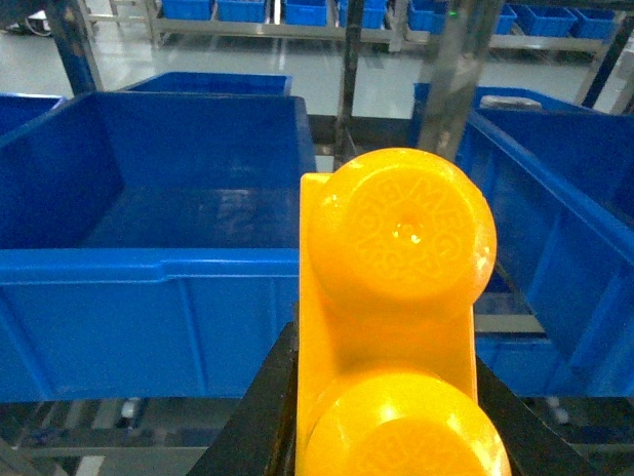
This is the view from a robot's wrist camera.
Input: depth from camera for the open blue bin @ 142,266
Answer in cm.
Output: 27.8 centimeters.
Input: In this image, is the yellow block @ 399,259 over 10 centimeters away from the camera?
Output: No.
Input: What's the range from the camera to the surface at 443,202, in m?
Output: 0.061 meters.
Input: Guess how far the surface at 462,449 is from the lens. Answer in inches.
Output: 2.3 inches.
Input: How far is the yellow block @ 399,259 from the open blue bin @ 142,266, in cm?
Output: 25.4 centimeters.
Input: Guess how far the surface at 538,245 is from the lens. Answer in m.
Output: 0.483 meters.
